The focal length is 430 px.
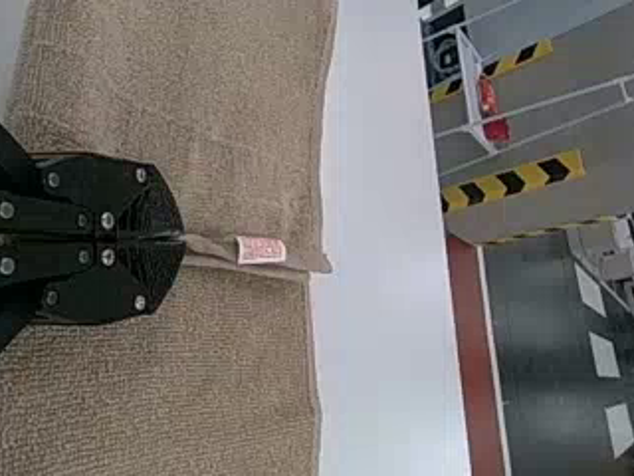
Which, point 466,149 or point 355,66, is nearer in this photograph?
point 355,66

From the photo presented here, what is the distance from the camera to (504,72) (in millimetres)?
2148

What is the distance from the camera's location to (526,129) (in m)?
1.98

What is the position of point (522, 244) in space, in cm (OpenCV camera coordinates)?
(193.7, 6.4, 400.4)

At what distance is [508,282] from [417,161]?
333.0cm

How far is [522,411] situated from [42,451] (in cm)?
348.6

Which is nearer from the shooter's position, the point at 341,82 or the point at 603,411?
the point at 341,82

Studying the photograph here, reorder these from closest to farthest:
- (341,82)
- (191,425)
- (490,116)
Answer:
(191,425)
(341,82)
(490,116)

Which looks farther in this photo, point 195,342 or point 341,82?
point 341,82

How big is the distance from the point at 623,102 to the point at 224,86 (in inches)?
74.17

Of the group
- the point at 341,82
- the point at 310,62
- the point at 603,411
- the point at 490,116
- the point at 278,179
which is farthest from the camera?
the point at 603,411

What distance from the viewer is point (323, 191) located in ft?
1.05

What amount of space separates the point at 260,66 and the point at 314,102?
0.164 ft

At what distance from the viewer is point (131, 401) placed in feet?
0.60

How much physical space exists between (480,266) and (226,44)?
2.96m

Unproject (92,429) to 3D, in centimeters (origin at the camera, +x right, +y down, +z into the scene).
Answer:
(-8.8, 7.5, 17.0)

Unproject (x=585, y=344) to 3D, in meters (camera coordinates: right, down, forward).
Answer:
(3.340, 1.318, 5.236)

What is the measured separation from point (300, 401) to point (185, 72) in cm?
19.4

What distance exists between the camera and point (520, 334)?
3.38 meters

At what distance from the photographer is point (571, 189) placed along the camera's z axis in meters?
2.02

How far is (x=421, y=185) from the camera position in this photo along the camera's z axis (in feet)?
1.49

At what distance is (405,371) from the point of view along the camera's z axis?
35.0cm

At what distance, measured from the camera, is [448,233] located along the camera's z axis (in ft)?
8.78
